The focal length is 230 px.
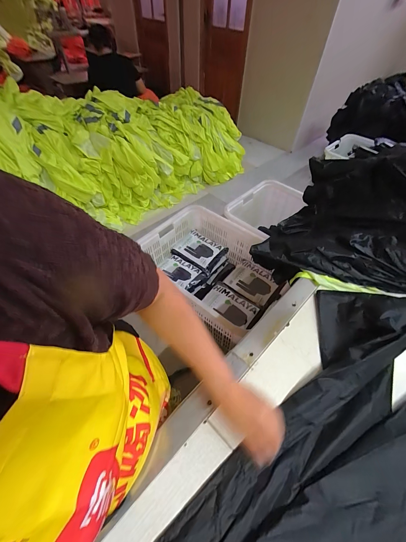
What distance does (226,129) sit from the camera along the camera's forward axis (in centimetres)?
228.5

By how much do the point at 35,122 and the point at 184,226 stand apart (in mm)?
1188

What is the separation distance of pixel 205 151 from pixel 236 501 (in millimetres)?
2260

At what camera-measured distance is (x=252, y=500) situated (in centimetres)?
35.4

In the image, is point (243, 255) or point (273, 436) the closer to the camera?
point (273, 436)

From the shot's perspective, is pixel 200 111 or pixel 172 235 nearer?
pixel 172 235

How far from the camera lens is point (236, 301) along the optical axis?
1.248 m

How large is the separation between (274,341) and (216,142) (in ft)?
7.109

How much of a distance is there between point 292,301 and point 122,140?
170.2 cm

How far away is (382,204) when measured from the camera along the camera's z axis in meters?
0.657

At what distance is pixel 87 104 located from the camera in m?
1.713

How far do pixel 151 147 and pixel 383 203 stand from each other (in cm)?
172.4

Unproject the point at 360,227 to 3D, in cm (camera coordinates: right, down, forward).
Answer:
(43.2, -11.8, 64.3)

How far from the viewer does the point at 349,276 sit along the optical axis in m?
0.622

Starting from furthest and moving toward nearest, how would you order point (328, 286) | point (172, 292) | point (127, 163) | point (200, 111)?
1. point (200, 111)
2. point (127, 163)
3. point (328, 286)
4. point (172, 292)

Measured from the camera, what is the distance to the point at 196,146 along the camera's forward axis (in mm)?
2072

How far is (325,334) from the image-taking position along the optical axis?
0.530 meters

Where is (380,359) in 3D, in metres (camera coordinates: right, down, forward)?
(0.333, 0.165, 0.440)

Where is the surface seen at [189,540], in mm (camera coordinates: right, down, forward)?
(-19, 366, 320)

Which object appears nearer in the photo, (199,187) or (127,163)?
(127,163)

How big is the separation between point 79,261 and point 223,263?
134.9cm

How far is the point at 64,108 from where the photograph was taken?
1.665 m

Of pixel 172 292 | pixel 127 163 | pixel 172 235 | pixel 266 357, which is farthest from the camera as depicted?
pixel 127 163
